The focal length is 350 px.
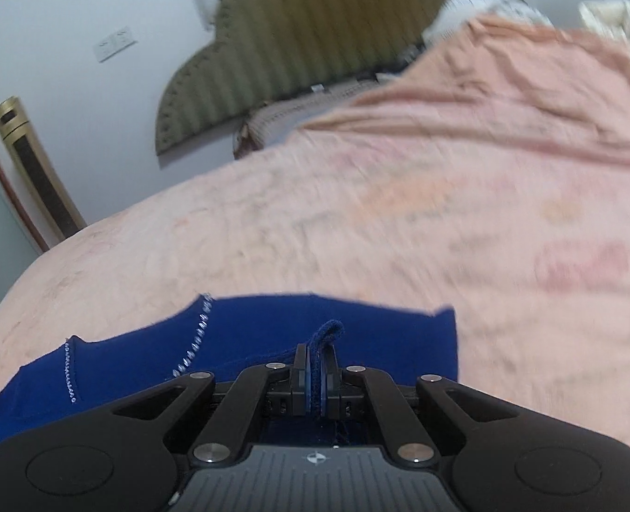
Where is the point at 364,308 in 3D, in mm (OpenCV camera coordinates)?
(32, 34, 223)

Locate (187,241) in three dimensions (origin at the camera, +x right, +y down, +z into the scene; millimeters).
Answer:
(-157, -19, 410)

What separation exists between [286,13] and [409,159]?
1162mm

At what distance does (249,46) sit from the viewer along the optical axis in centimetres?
117.3

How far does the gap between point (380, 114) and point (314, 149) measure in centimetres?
11.6

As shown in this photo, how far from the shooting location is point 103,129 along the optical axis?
1.18 meters

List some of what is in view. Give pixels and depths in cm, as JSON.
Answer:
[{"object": "bedspread", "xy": [529, 238], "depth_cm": 22.1}, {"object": "garment", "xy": [249, 335], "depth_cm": 23.4}]

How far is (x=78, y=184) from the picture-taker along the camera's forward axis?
1241mm

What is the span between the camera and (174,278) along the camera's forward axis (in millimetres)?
349

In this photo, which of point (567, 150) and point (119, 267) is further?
point (119, 267)

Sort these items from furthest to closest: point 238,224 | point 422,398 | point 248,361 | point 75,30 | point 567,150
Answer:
point 75,30
point 238,224
point 567,150
point 248,361
point 422,398

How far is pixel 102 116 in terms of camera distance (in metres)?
1.15

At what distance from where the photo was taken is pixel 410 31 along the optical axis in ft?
4.22

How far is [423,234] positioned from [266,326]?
0.14 meters

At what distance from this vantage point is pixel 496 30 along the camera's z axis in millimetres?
488

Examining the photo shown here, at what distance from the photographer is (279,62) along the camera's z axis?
1.23 meters

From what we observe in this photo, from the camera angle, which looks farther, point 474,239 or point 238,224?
point 238,224

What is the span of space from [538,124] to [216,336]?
0.40 metres
